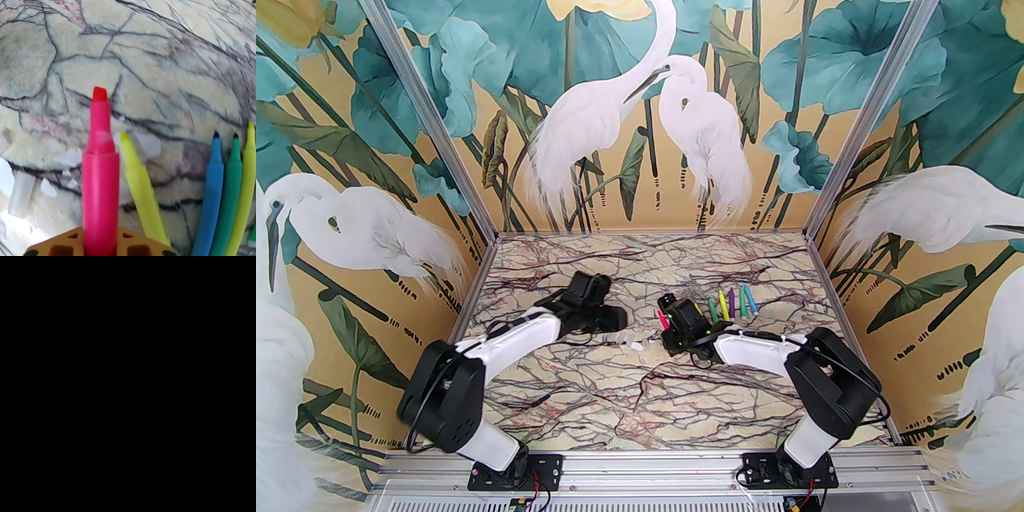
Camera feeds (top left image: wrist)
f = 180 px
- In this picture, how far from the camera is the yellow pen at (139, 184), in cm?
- approx. 11.7 centimetres
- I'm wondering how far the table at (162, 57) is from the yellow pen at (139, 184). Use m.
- approx. 0.112 metres
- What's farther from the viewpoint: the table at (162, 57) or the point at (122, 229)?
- the table at (162, 57)
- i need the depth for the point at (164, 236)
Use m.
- approx. 0.110 metres
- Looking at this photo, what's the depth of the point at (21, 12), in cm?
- approx. 17.2 centimetres
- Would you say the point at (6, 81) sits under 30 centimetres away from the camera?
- yes
